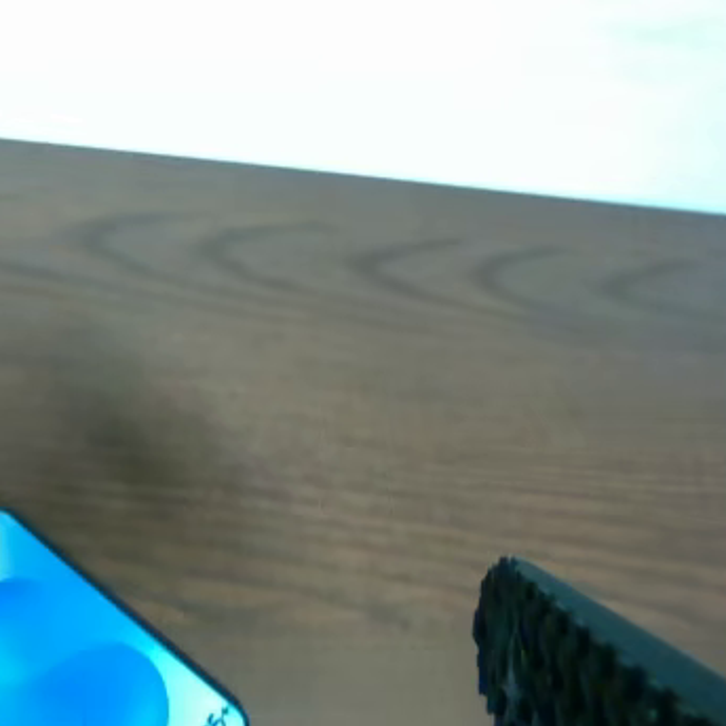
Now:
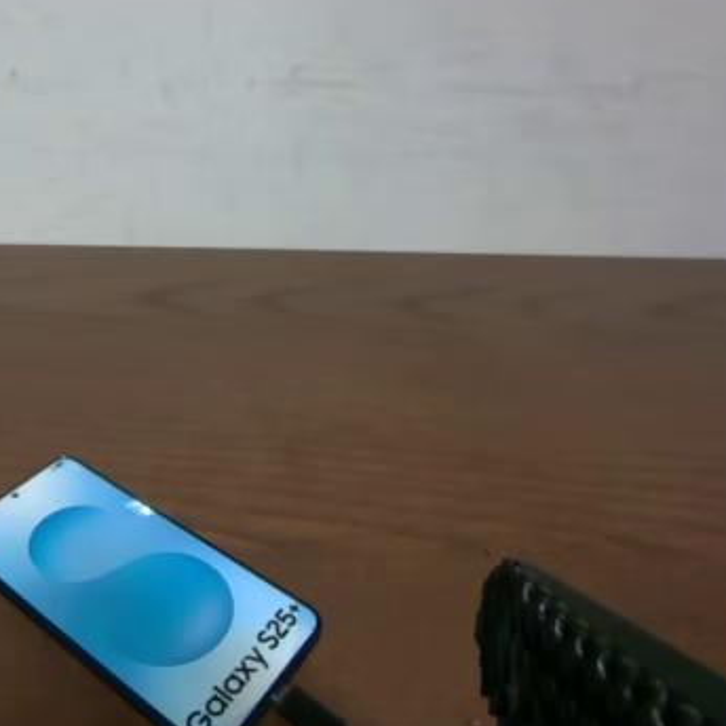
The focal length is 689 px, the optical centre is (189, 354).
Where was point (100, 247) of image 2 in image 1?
[26, 143]
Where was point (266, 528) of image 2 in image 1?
[201, 594]
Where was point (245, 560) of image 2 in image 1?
[176, 640]
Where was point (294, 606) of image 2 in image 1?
[225, 709]
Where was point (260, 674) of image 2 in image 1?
out of view
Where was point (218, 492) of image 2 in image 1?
[155, 546]
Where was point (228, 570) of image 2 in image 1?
[163, 661]
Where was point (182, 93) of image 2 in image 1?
out of view
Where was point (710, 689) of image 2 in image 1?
on the gripper
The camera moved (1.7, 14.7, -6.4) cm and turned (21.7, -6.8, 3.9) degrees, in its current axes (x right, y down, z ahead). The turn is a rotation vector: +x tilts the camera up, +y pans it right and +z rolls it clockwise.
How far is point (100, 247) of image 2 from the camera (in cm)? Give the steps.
In image 1: (26, 143)
Lens distortion: small
Corrected for the turn = (26, 143) rotated by (-21.7, 6.8, -3.9) degrees = (111, 420)
Disparity in y = 420 - 247 = 173 px
Pixels from centre = 420 - 354 = 66 px
Depth = (focal length * move down - pixels from centre * move ahead) / disparity = (689 * 14.7 - 66 * (-6.4)) / 173 = (10128.3 - (-422.4)) / 173 = 10550.7 / 173 = 61.0 cm
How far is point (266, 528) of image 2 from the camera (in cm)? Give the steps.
In image 1: (201, 594)
Lens distortion: small
Corrected for the turn = (201, 594) rotated by (-21.7, 6.8, -3.9) degrees = (329, 952)
Disparity in y = 952 - 528 = 424 px
Pixels from centre = 952 - 354 = 598 px
Depth = (focal length * move down - pixels from centre * move ahead) / disparity = (689 * 14.7 - 598 * (-6.4)) / 424 = (10128.3 - (-3827.2)) / 424 = 13955.5 / 424 = 32.9 cm
